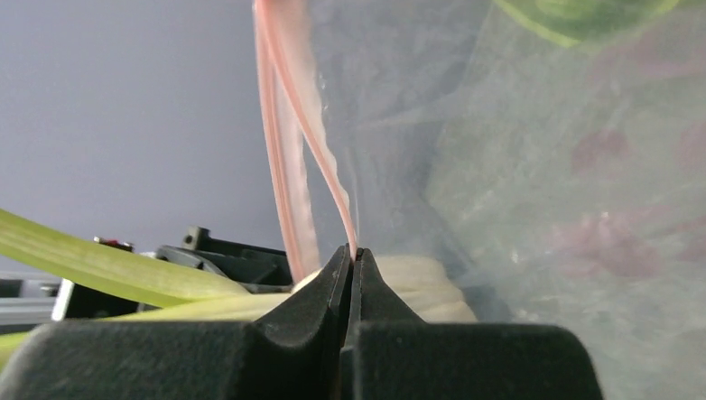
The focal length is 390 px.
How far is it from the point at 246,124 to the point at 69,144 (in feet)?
0.810

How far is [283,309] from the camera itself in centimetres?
8.7

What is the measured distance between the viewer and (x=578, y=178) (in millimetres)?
402

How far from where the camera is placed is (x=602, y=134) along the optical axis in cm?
38.0

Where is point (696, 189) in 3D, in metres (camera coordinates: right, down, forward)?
(0.276, -0.009, 0.299)

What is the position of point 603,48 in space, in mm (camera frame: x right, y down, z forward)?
(256, -155, 386)

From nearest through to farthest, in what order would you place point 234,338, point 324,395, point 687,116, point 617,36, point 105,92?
point 234,338 → point 324,395 → point 687,116 → point 617,36 → point 105,92

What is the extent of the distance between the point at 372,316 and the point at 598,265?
378 millimetres

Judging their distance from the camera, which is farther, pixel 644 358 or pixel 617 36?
pixel 617 36

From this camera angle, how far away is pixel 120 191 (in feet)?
2.041

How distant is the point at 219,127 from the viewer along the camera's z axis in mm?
609

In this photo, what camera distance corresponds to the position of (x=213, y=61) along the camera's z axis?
556mm

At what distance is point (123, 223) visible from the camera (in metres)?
0.649

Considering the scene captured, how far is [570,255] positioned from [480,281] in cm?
14.3

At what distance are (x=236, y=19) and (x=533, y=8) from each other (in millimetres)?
374

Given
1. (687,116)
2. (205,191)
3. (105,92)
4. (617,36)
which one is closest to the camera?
(687,116)

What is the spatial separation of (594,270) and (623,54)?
21.2 cm

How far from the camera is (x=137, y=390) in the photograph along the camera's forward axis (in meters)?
0.031

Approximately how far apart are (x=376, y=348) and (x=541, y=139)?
48.7cm

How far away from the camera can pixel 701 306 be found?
0.951 feet

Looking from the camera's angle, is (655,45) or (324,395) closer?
(324,395)

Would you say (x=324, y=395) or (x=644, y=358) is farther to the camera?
(x=644, y=358)

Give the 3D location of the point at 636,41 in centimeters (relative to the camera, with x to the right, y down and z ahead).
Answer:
(26.7, -15.0, 35.4)
